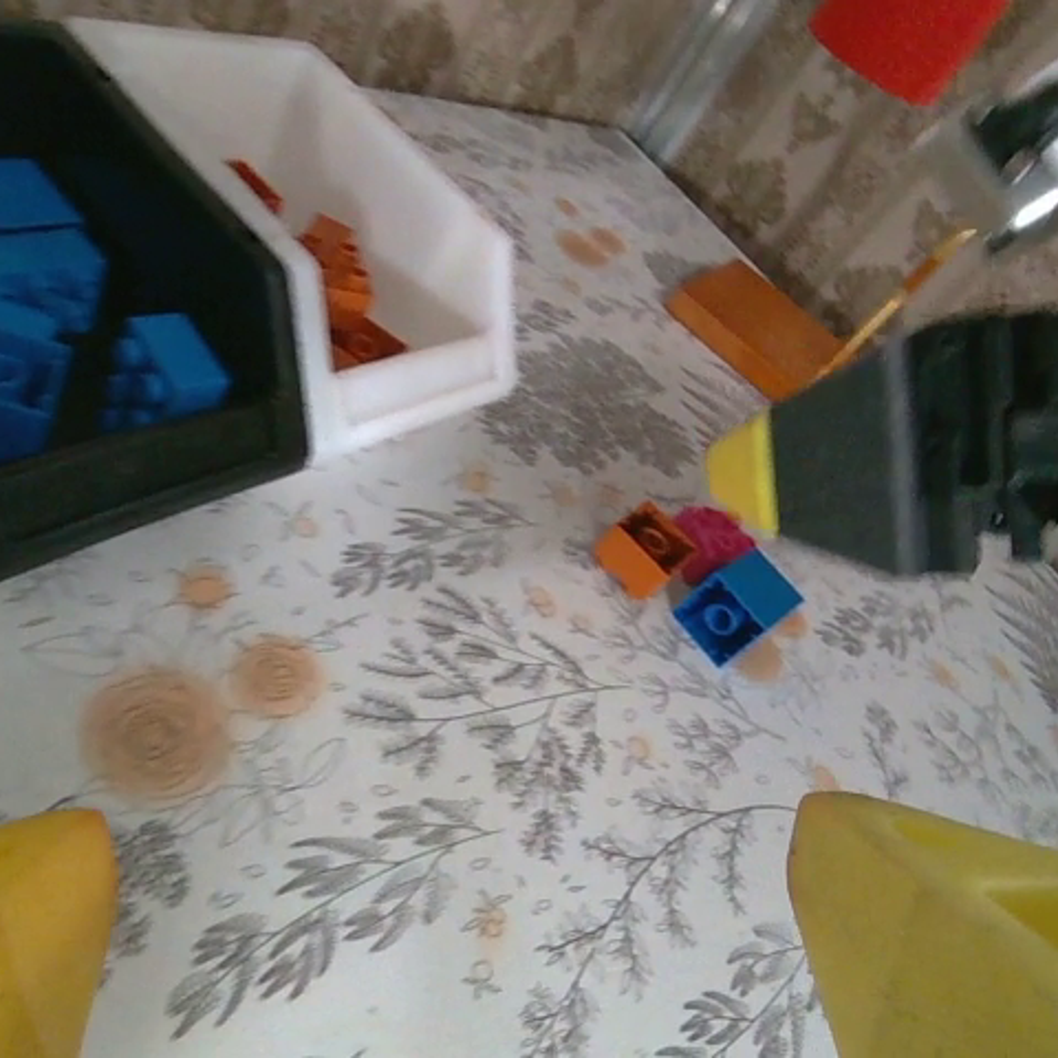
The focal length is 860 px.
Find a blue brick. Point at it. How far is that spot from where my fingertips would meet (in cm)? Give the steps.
Where the fingertips would meet: pixel (451, 844), depth ≈ 9.4 cm
Blue brick: pixel (748, 596), depth ≈ 35.6 cm
Forward = object depth − fingertip depth = 35.6 − 9.4 = 26.2 cm
Right of the fingertips ≈ 12.8 cm
Down from the fingertips ≈ -0.7 cm
Total distance = √(forward² + right² + down²) = √(26.2² + 12.8² + (-0.7)²) = 29.2 cm
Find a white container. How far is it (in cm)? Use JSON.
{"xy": [263, 100], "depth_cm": 38.4}
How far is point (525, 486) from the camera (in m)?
0.389
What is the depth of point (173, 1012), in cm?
20.3
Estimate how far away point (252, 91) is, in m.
0.378
